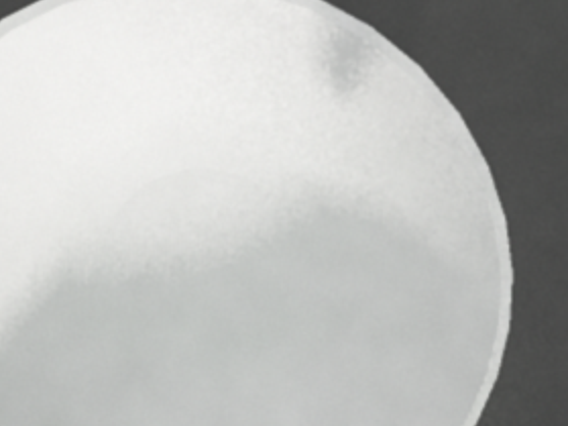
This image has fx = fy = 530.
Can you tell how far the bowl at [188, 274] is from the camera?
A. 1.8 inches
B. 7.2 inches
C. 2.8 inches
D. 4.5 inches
B. 7.2 inches
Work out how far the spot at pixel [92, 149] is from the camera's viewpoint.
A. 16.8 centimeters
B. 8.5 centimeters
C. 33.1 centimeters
A. 16.8 centimeters
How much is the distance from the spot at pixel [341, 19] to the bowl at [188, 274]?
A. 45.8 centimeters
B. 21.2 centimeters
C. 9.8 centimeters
C. 9.8 centimeters
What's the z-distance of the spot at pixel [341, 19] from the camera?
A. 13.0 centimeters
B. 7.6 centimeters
A. 13.0 centimeters
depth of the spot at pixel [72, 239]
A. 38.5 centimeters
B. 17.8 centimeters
B. 17.8 centimeters
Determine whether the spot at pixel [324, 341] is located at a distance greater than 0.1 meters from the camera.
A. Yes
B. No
A. Yes
